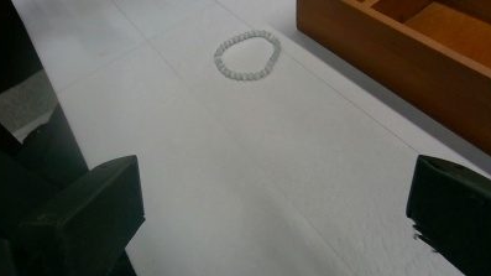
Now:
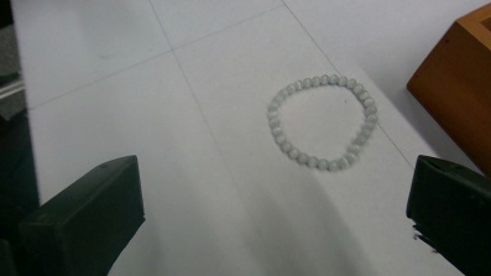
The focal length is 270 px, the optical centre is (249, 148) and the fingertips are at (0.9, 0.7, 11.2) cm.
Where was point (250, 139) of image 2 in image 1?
[205, 75]
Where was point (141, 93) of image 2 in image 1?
[132, 68]
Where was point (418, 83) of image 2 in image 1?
[301, 23]
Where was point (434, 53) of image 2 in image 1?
[298, 0]
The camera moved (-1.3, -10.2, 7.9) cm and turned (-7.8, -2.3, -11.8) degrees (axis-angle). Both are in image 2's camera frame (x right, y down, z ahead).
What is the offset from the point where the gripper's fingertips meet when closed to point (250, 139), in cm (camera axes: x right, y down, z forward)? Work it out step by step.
Same point in image 1: (205, 75)
Lens distortion: small
Without the rotation = (205, 75) rotated by (7.8, 2.3, 11.8) degrees = (235, 28)
Shift in y = 28 - 139 = -111 px
Pixels from centre = 28 - 148 = -120 px
Depth = (focal length * move down - pixels from centre * move ahead) / shift = (270 * (-10.2) - (-120) * 7.9) / (-111) = (-2754 - (-948)) / (-111) = -1806 / (-111) = 16.3 cm
Right of the camera = (x - centre x) * depth / focal length = (250 - 249) * 16.3 / 270 = 0.1 cm
Down from the camera = (y - centre y) * depth / focal length = (139 - 148) * 16.3 / 270 = -0.5 cm
From the fingertips = (right, down, depth) - fingertips = (0.1, -0.5, 16.3) - (0.9, 0.7, 11.2) = (-0.8, -1.2, 5.1) cm
If I closed now, would that point be between the fingertips? no
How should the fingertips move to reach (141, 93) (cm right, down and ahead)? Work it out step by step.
Same point in image 1: (132, 68)
Lens distortion: small
Without the rotation = (132, 68) rotated by (7.8, 2.3, 11.8) degrees = (162, 5)
Shift in y = 5 - 93 = -88 px
Pixels from centre = 5 - 148 = -143 px
Depth = (focal length * move down - pixels from centre * move ahead) / shift = (270 * (-10.2) - (-143) * 7.9) / (-88) = (-2754 - (-1129.7)) / (-88) = -1624.3 / (-88) = 18.5 cm
Right of the camera = (x - centre x) * depth / focal length = (141 - 249) * 18.5 / 270 = -7.4 cm
Down from the camera = (y - centre y) * depth / focal length = (93 - 148) * 18.5 / 270 = -3.8 cm
From the fingertips = (right, down, depth) - fingertips = (-7.4, -3.8, 18.5) - (0.9, 0.7, 11.2) = (-8.3, -4.5, 7.3) cm
If I closed now, would that point be between the fingertips? no
